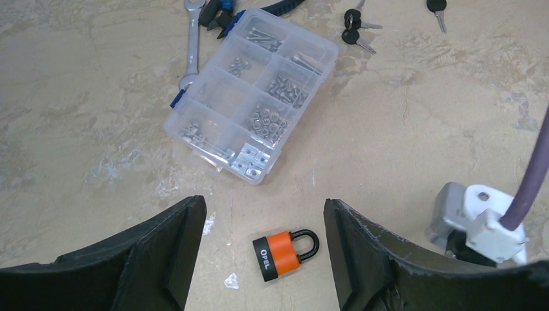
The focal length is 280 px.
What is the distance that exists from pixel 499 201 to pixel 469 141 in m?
0.218

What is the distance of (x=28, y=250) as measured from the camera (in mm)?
333

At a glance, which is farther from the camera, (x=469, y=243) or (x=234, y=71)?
(x=234, y=71)

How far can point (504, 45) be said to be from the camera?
1.258 ft

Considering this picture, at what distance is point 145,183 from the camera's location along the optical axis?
1.146ft

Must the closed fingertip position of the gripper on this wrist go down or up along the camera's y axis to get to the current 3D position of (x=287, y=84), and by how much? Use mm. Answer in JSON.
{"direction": "up", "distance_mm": 113}

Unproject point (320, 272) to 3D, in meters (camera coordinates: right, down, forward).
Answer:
(0.047, 0.130, 0.315)

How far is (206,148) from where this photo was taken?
0.314 metres

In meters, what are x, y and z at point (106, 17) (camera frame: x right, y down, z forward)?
(-0.263, -0.215, 0.420)

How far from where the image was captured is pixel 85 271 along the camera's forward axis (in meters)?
0.056

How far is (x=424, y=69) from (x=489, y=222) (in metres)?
0.298

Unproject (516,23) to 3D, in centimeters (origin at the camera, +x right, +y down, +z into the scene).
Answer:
(33.8, -19.0, 39.1)

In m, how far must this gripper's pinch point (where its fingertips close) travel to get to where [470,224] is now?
0.116

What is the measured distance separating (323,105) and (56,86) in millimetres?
377

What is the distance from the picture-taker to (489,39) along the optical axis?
38.7 centimetres

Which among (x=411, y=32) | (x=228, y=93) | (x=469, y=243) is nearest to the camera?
(x=469, y=243)

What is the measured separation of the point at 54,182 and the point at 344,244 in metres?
0.400

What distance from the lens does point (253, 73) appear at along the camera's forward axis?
344 millimetres

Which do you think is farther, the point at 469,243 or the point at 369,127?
the point at 369,127

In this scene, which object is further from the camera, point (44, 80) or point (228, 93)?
point (44, 80)

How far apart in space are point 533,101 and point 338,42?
0.266m

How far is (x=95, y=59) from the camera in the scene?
401mm

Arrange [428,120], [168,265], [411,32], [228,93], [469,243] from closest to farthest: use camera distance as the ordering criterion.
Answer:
[168,265]
[469,243]
[228,93]
[428,120]
[411,32]

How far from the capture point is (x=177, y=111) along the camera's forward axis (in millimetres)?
326

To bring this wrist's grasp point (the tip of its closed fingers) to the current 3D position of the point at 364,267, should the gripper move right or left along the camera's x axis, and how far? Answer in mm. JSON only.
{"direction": "right", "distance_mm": 34}

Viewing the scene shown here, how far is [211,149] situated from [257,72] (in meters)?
0.112

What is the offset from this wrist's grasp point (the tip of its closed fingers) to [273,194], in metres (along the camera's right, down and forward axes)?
(0.002, 0.020, 0.192)
